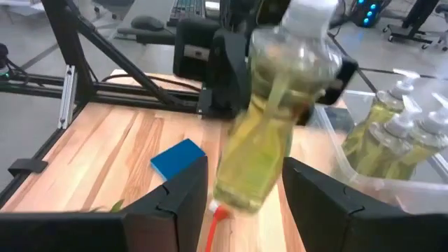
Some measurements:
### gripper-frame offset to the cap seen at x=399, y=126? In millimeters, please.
right: 237 millimetres, down: 57 millimetres, forward: 203 millimetres

